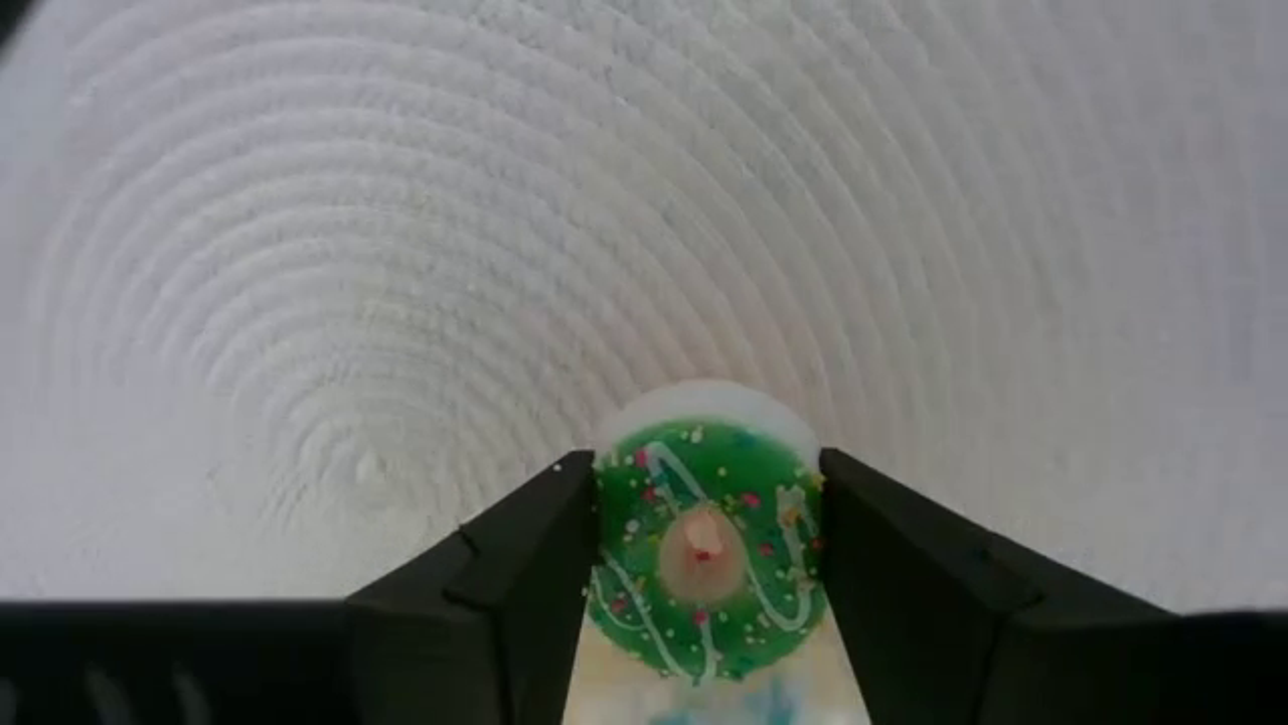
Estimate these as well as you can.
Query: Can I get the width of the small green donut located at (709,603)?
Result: 3.1 centimeters
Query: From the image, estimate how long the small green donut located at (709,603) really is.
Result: 4.5 centimeters
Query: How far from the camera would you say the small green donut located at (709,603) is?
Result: 9.5 centimeters
